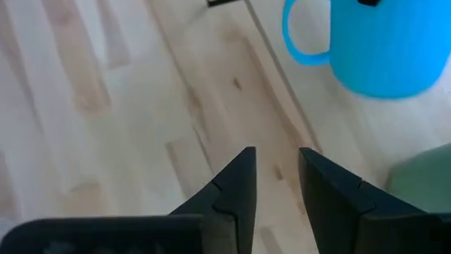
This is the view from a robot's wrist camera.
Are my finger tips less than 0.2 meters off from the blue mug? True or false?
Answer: true
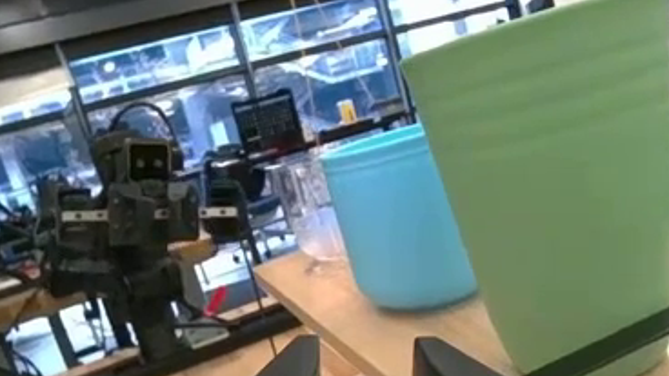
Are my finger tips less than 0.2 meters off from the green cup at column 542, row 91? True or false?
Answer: true
